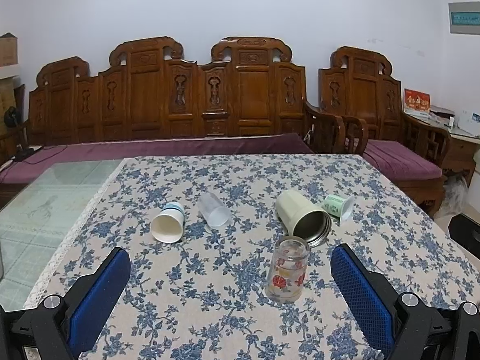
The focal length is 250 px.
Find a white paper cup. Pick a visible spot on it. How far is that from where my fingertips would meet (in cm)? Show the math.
Where the fingertips would meet: pixel (231, 242), depth: about 13.1 cm
White paper cup: pixel (168, 222), depth: about 50.2 cm
Forward = object depth - fingertip depth = 50.2 - 13.1 = 37.1 cm
Right of the fingertips: about -13.0 cm
Down from the fingertips: about 5.8 cm
Straight-line distance = sqrt(forward^2 + right^2 + down^2) = sqrt(37.1^2 + (-13.0)^2 + 5.8^2) = 39.7 cm
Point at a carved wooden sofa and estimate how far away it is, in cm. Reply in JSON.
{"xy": [190, 104], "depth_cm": 153.9}
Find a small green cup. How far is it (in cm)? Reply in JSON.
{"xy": [338, 206], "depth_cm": 56.3}
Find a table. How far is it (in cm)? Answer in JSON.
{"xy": [190, 308], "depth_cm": 36.7}
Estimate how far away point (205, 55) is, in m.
1.495
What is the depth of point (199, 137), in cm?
157.0
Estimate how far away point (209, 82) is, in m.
1.513
